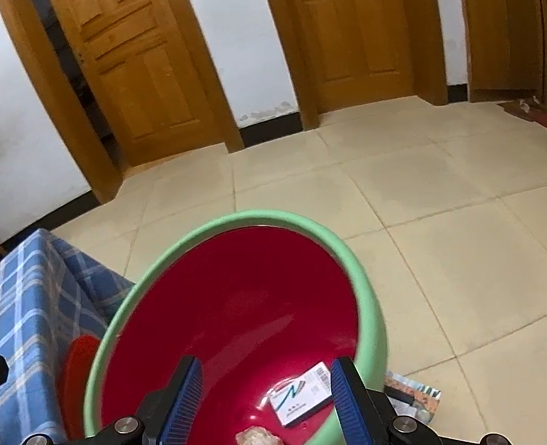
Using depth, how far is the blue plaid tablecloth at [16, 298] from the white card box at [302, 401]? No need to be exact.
~38 centimeters
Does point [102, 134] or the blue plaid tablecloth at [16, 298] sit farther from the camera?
Point [102, 134]
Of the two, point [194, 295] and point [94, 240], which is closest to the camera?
Point [194, 295]
